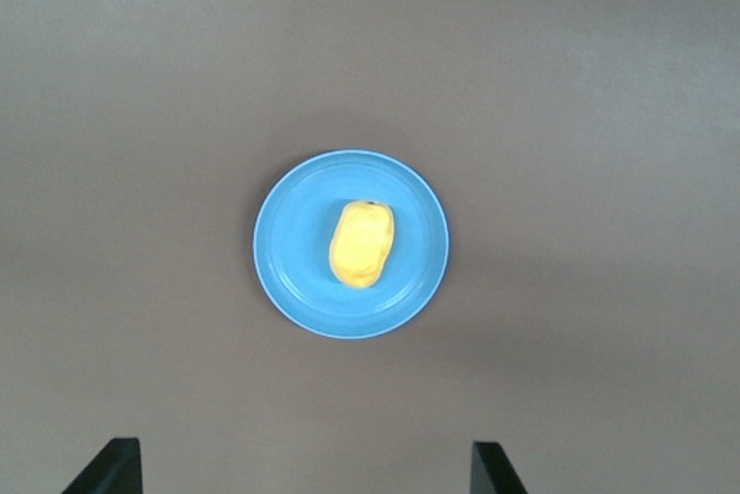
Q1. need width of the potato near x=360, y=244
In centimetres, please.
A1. 5.7cm

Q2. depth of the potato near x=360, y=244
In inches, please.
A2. 21.4in

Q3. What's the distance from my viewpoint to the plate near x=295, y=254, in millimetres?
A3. 583mm

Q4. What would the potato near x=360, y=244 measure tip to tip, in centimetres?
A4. 8.8cm

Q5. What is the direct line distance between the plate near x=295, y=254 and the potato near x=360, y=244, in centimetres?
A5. 7.8cm

